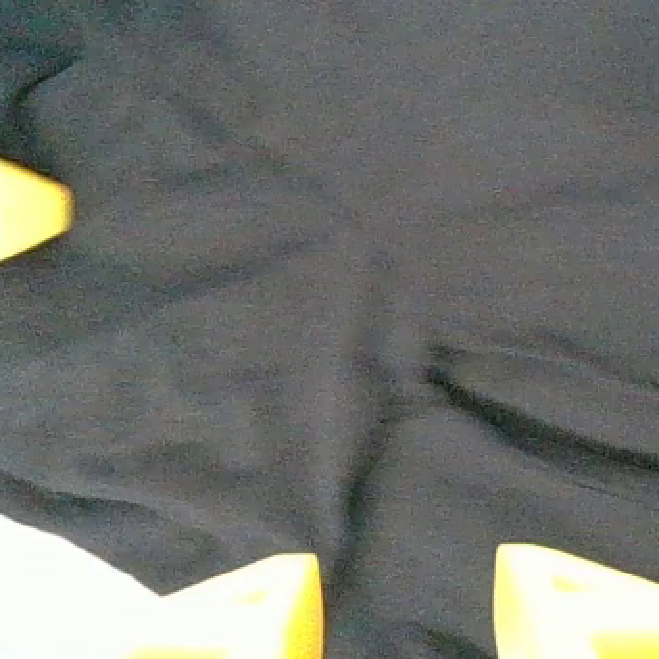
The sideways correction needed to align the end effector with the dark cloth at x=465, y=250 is 2.2 centimeters to the right.
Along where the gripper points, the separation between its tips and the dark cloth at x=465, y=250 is 15.9 centimeters.
